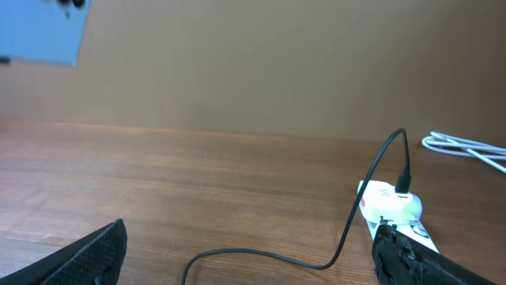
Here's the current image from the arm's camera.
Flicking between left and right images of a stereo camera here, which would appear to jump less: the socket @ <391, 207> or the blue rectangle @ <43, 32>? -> The socket
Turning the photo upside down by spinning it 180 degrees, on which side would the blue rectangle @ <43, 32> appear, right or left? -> Right
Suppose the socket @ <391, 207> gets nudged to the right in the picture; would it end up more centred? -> No
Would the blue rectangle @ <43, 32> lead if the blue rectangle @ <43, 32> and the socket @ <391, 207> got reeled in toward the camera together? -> Yes
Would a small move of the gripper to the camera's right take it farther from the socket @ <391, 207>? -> No
